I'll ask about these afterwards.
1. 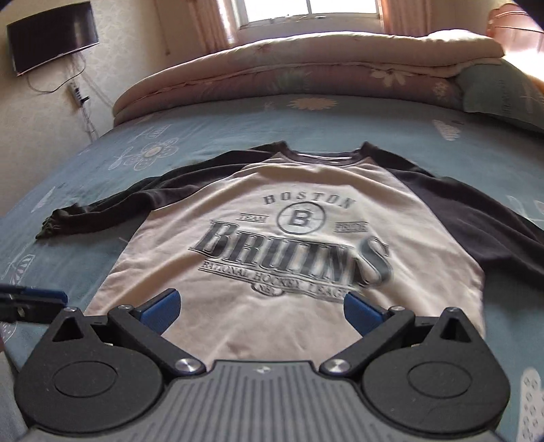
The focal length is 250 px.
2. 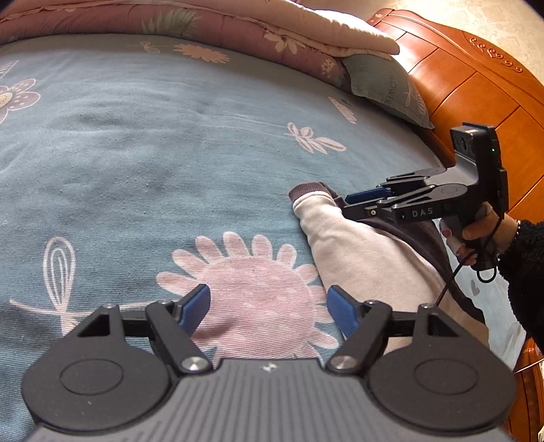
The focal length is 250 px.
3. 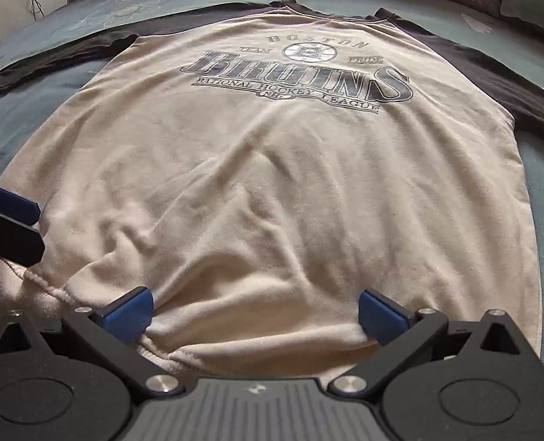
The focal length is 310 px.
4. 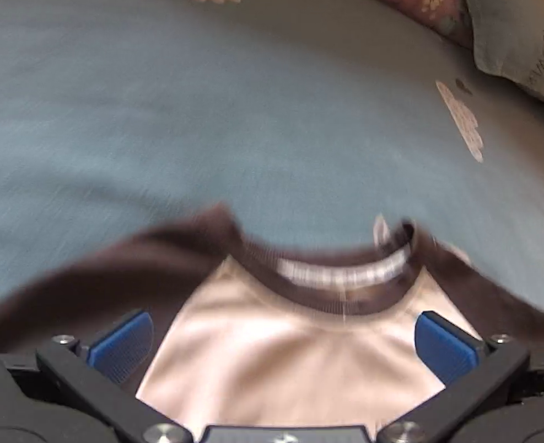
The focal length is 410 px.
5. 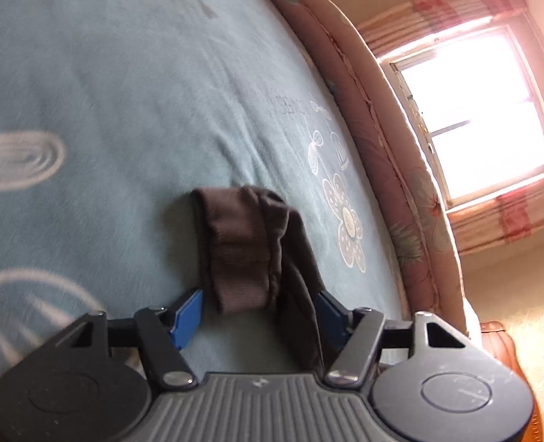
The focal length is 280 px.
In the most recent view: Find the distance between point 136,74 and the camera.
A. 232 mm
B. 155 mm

B

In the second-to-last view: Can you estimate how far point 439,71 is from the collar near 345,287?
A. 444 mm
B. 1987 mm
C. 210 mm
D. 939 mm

A

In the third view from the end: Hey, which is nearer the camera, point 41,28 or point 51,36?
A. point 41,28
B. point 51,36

B

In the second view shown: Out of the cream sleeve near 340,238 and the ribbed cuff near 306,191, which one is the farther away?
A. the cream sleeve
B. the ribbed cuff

B

